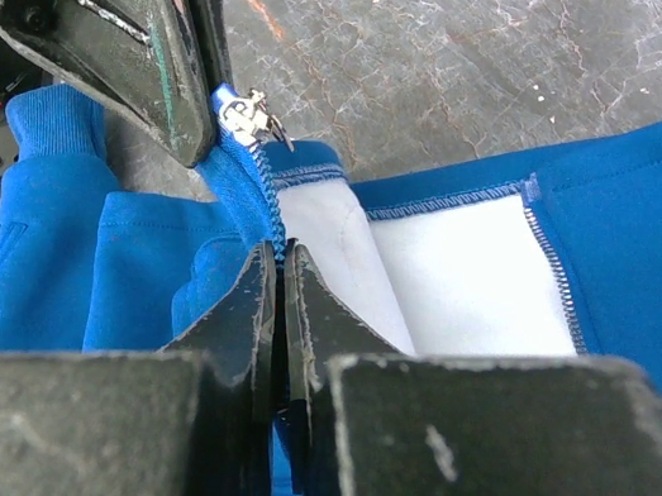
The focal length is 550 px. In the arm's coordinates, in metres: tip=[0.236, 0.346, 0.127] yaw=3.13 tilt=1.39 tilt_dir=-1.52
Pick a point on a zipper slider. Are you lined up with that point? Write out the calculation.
Zipper slider: pixel (244, 117)
Spot straight below the gripper: (364, 345)
Error right in the image ≈ -0.003 m
Error up in the image ≈ 0.032 m
Image right, in the arm's axes = (cos(yaw), sin(yaw)) = (cos(3.13), sin(3.13)) = (-1.000, 0.012)
Image up, in the arm's axes = (-sin(yaw), cos(yaw)) = (-0.012, -1.000)
Move = error right * image right + error up * image up = -0.003 * (-1.000, 0.012) + 0.032 * (-0.012, -1.000) = (0.003, -0.032) m
New position = tip + move = (0.236, 0.346) + (0.003, -0.032) = (0.239, 0.314) m
Distance to move = sqrt(0.003^2 + (-0.032)^2) = 0.032 m
Lined up (within 0.02 m)? 0.032 >= 0.02, so no
